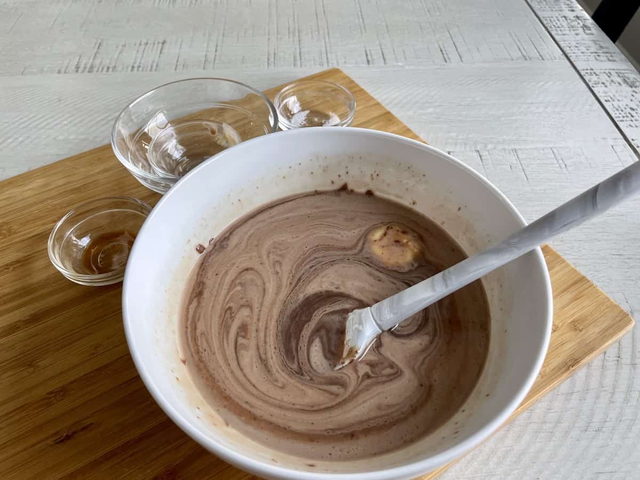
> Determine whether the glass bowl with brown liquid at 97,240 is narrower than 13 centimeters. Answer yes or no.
yes
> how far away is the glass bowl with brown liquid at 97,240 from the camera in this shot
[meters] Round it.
0.41 meters
